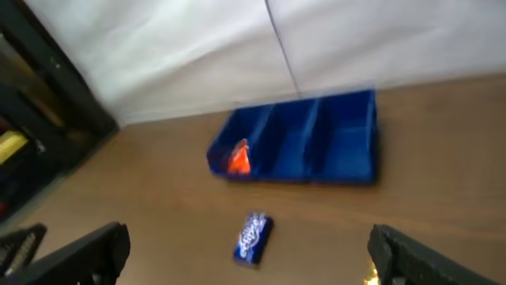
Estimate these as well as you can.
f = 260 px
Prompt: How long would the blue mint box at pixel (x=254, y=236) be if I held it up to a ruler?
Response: approx. 8.0 centimeters

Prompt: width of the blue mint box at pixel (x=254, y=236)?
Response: approx. 4.3 centimeters

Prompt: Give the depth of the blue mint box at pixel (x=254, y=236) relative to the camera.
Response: approx. 38.3 centimeters

